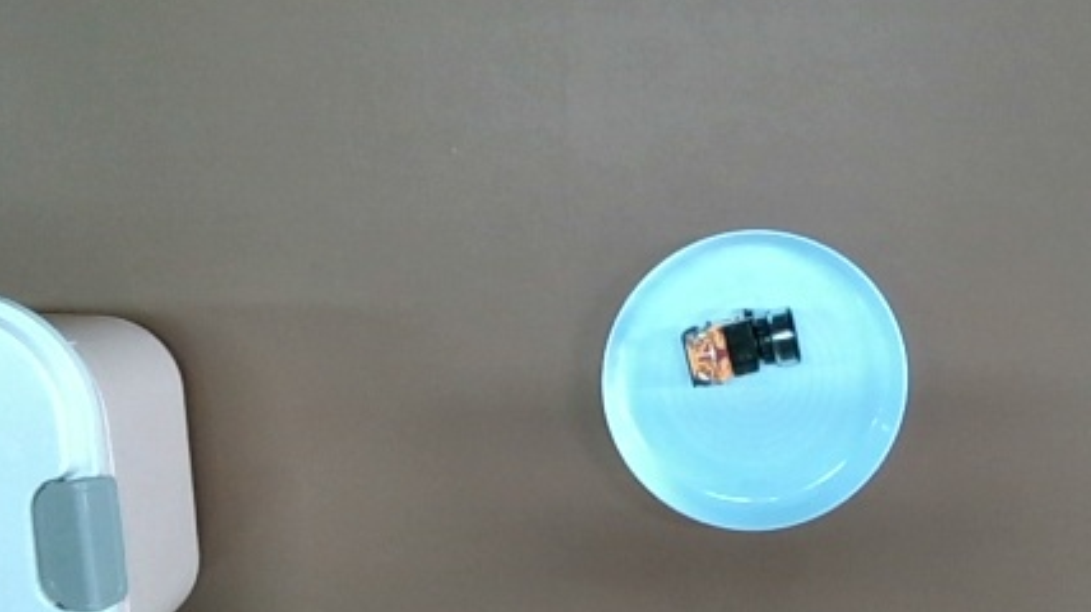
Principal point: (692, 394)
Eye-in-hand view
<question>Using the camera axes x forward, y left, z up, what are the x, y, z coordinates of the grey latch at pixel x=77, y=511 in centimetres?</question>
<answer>(46.1, 29.0, -5.5)</answer>
